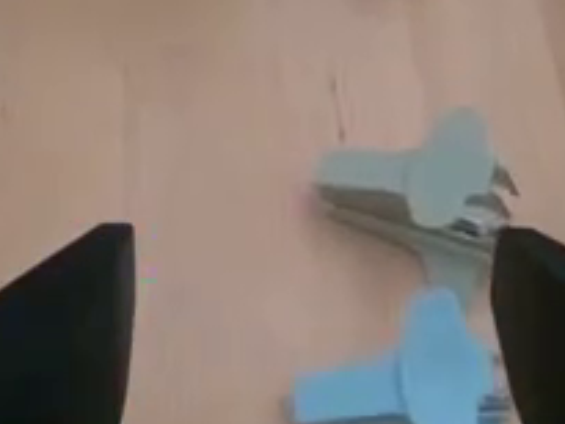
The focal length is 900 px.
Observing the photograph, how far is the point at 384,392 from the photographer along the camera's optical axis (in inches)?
8.83

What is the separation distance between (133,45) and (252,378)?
0.361ft

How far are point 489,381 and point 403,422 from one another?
3.1cm

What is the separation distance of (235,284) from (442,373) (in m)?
0.067

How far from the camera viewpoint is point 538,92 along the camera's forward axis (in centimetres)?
28.9

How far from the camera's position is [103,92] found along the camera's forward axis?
0.889 ft

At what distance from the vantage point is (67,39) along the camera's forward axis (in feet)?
0.907

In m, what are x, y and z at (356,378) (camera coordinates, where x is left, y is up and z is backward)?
(-0.018, -0.040, -0.227)

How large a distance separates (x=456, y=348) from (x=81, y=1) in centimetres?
16.1

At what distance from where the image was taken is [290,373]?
0.245 m

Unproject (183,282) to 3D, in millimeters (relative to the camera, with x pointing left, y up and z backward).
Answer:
(28, -19, -251)

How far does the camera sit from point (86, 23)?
279mm

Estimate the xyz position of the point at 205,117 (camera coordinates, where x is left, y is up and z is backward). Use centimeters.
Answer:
(2.4, 2.9, -27.2)

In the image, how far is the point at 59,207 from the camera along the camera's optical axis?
255 mm

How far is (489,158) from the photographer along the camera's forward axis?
0.740ft

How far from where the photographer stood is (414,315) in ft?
0.705

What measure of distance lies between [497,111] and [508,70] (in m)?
0.017
